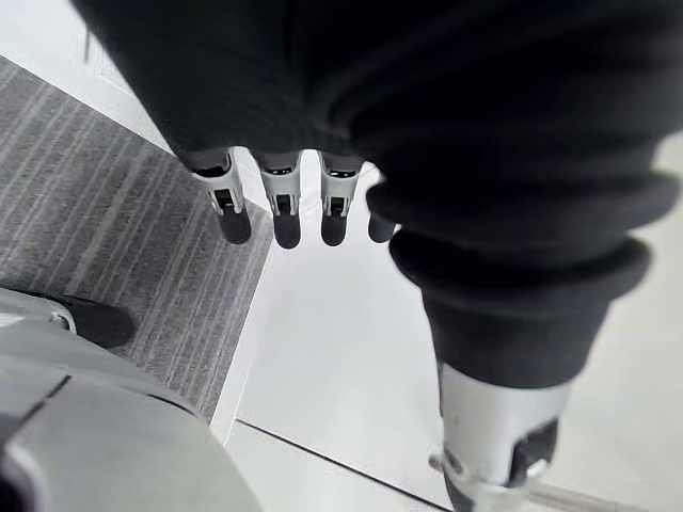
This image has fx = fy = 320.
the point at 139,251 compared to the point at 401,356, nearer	The point at 401,356
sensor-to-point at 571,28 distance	39mm
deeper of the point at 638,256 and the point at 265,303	The point at 265,303
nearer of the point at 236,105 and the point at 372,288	The point at 236,105
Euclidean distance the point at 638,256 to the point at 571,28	44mm
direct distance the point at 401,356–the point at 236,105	267mm
